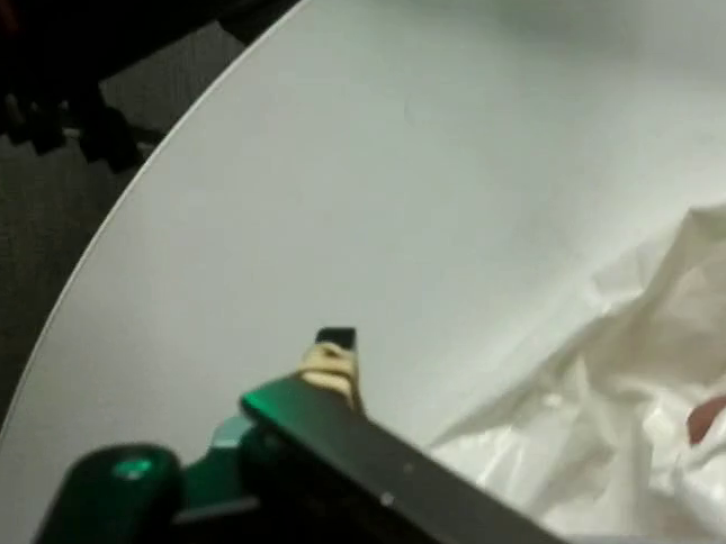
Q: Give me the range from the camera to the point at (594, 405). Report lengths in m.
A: 0.350
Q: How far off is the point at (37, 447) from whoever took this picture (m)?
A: 0.380
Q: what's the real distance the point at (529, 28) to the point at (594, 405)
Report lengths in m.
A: 0.162
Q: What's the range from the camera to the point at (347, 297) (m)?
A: 0.357
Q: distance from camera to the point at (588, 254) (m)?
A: 0.344
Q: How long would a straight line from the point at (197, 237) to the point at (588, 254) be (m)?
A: 0.167
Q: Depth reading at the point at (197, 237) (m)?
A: 0.361
